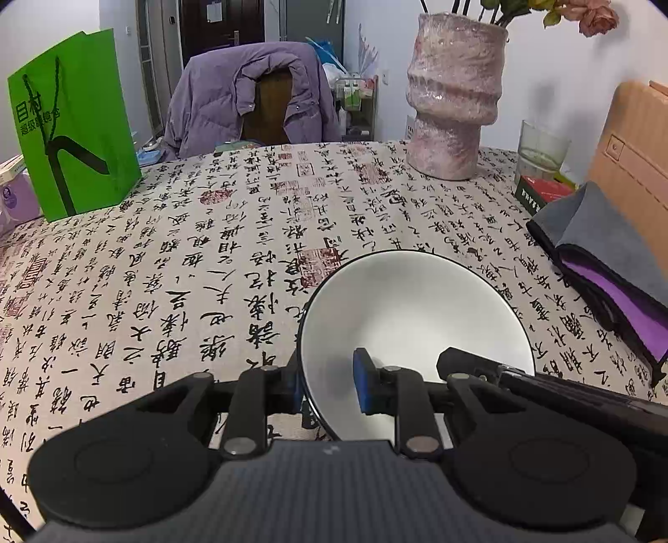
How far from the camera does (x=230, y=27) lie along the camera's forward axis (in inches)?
126.54

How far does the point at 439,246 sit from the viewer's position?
0.316 m

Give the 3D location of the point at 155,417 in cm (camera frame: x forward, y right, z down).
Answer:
(6.2, -4.3, 3.4)

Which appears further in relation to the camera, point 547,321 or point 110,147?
point 110,147

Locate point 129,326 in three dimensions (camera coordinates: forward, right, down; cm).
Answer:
(23.4, -18.2, 4.3)

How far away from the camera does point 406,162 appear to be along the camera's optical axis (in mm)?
478

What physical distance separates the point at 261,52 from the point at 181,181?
0.745m

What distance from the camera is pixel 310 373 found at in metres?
0.122

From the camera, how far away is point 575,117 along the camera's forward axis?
1.464ft

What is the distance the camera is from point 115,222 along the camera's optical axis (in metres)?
0.350

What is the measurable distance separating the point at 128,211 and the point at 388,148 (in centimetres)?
42.8

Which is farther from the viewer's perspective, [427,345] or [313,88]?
[313,88]

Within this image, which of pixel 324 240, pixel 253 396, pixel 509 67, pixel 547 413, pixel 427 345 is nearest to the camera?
pixel 547 413

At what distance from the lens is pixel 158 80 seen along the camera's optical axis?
286.7 cm

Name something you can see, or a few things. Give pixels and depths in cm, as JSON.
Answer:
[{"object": "tablecloth", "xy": [188, 251], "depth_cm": 30.7}, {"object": "bowl", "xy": [418, 318], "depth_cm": 17.3}]

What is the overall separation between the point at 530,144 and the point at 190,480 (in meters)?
0.550

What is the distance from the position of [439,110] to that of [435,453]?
421 mm

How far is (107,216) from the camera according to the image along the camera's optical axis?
367mm
